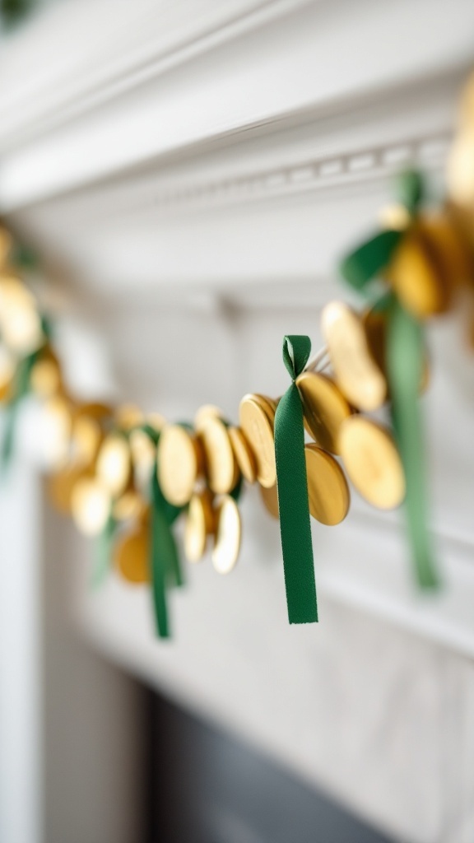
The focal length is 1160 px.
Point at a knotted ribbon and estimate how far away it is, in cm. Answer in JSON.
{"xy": [295, 491], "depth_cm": 40.8}
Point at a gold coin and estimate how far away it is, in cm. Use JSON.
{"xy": [351, 357], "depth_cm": 39.3}
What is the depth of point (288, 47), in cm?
41.9
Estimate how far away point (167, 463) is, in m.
0.53
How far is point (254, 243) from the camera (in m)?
0.52
